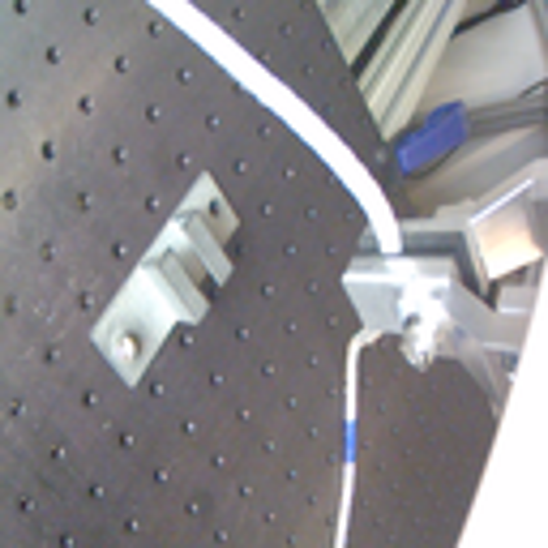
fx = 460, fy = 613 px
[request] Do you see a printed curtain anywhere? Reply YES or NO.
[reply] NO
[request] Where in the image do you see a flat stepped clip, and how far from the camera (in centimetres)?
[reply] (173, 280), 19.4 cm
